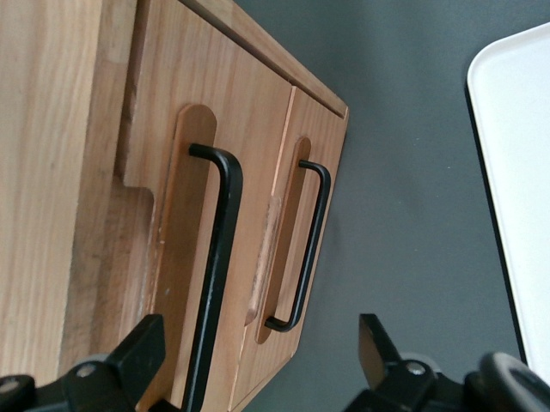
- If I want the jaws centered on the handle at x=273, y=324 vertically in the wrist view, how far up or down do I go?
- That's 8.5cm down, gripper frame.
- Along the line the hand is pointing, how far ahead of the fingertips does the handle at x=273, y=324 lie?
- Around 16.3cm to go.
- Where is the handle at x=273, y=324 left-right relative to the gripper fingers, and how far?
- Maybe 0.3cm right.
